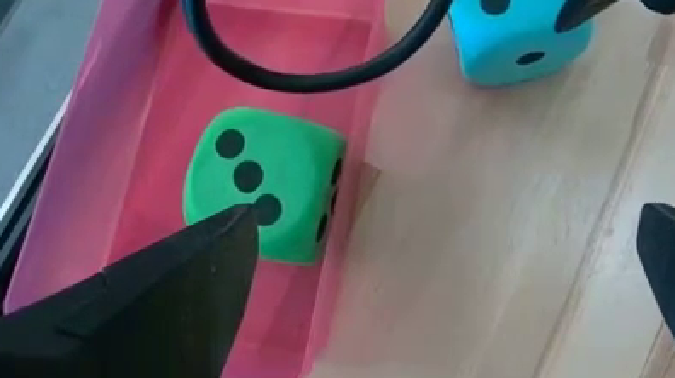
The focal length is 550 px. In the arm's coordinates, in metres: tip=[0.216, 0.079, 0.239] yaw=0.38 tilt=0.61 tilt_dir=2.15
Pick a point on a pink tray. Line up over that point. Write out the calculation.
Pink tray: pixel (150, 123)
Going straight down, the gripper lands at: (473, 255)
Gap right in the image: about -0.234 m
Gap up in the image: about 0.094 m
Image right, in the arm's axes = (cos(yaw), sin(yaw)) = (cos(0.38), sin(0.38)) = (0.929, 0.371)
Image up, in the arm's axes = (-sin(yaw), cos(yaw)) = (-0.371, 0.929)
Move = gap right * image right + gap up * image up = -0.234 * (0.929, 0.371) + 0.094 * (-0.371, 0.929) = (-0.252, 0.001) m
Target = tip + move = (0.216, 0.079) + (-0.252, 0.001) = (-0.036, 0.080) m
Length of the move = sqrt((-0.252)^2 + 0.001^2) = 0.252 m
Lined up already (within 0.02 m)? 0.252 >= 0.02, so no
